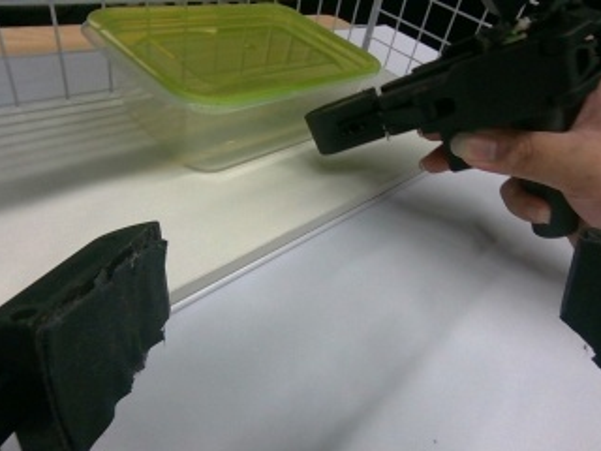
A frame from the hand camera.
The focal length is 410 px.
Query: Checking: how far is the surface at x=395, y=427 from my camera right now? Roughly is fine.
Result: 6 inches
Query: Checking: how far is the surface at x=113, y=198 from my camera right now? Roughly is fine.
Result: 8 inches
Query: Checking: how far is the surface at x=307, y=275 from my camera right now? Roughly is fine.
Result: 8 inches
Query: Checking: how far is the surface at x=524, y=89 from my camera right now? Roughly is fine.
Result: 6 inches
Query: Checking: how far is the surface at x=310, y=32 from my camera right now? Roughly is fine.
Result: 11 inches
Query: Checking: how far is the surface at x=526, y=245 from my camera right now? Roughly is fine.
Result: 10 inches
